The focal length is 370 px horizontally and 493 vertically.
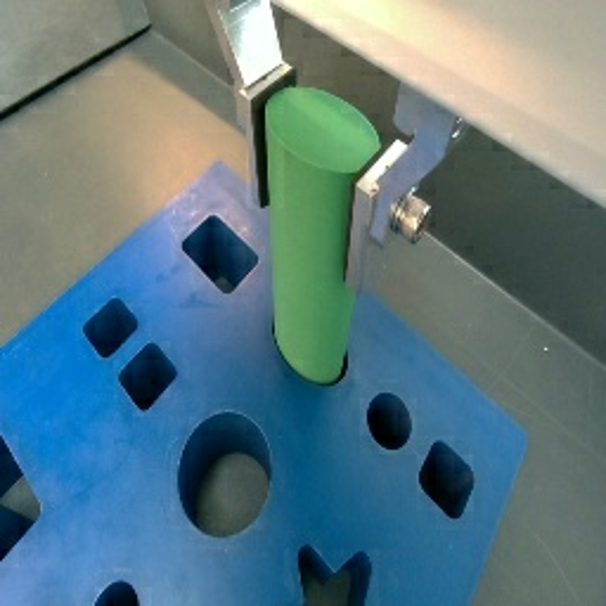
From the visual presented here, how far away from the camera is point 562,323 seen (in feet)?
0.886

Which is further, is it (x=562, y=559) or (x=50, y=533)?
(x=562, y=559)

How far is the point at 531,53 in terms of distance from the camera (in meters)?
0.062

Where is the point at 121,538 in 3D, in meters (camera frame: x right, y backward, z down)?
(-0.074, -0.156, 0.076)

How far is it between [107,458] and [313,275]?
117 millimetres

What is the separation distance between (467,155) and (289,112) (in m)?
0.200

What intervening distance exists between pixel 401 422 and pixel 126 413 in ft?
0.459

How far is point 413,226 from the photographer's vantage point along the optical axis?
0.106 m

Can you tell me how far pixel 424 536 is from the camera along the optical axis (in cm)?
16.4

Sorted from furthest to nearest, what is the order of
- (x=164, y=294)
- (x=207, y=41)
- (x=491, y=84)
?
(x=207, y=41)
(x=164, y=294)
(x=491, y=84)

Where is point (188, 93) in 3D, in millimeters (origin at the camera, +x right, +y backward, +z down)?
(-108, -369, -158)

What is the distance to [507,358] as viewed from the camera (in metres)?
0.264

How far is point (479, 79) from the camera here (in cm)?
6.9

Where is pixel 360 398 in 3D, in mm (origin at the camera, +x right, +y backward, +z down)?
(33, -190, 37)

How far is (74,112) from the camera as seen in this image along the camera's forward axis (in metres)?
0.343

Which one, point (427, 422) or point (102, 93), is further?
point (102, 93)

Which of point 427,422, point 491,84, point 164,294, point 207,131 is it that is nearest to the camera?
point 491,84

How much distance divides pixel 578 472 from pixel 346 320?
185 mm

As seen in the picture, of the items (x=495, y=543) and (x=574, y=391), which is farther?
(x=574, y=391)

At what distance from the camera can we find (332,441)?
0.180m

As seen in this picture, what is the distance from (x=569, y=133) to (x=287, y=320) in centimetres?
11.8

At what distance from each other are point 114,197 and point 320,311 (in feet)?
0.759

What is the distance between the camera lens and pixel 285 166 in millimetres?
114
